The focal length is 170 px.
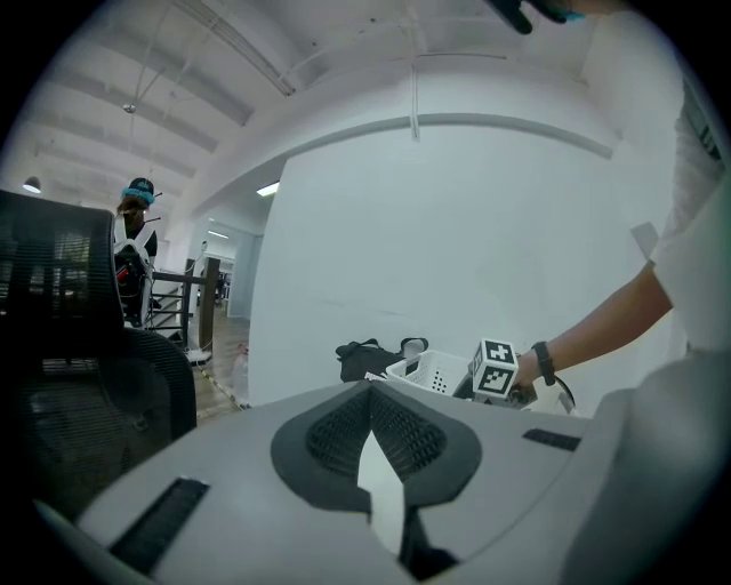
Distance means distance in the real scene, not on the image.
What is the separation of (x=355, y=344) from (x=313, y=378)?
37.4cm

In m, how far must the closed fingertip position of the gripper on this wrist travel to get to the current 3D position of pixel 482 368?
0.23

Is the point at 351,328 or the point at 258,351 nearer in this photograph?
the point at 351,328

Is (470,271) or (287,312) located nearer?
(470,271)

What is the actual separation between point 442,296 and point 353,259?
0.43 metres

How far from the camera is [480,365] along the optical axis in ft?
0.82

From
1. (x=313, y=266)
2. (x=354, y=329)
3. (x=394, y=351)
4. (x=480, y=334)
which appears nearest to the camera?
(x=480, y=334)

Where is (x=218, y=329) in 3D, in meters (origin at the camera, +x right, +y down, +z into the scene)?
(-3.038, 0.713, 2.797)

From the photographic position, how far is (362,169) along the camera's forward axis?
84.4 cm

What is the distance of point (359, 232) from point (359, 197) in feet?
0.68

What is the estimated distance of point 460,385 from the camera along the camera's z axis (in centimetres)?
36.2

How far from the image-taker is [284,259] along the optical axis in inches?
39.38

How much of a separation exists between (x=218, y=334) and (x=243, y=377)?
7.283ft

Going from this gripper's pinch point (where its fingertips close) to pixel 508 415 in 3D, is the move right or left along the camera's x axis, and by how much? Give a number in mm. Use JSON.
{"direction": "right", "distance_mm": 49}

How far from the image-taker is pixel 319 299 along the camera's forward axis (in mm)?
873

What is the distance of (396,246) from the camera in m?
0.74

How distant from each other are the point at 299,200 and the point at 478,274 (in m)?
1.10

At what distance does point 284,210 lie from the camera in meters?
1.05

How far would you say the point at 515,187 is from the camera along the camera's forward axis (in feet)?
1.82

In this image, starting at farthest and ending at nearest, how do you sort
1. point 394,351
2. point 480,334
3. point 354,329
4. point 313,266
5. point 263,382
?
point 263,382 → point 313,266 → point 354,329 → point 394,351 → point 480,334

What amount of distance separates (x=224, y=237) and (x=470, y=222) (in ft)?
17.84

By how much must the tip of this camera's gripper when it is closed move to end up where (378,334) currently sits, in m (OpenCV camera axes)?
(0.029, 0.120, 0.629)

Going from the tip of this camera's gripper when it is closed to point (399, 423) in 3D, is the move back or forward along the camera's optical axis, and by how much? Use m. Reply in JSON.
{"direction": "back", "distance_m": 0.037}

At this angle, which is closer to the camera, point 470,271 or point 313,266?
point 470,271

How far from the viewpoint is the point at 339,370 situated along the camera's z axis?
79.5 centimetres

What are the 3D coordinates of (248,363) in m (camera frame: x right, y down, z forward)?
(-0.917, 0.527, 1.099)

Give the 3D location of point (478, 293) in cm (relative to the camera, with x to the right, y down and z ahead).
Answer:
(41.3, -0.4, 60.2)
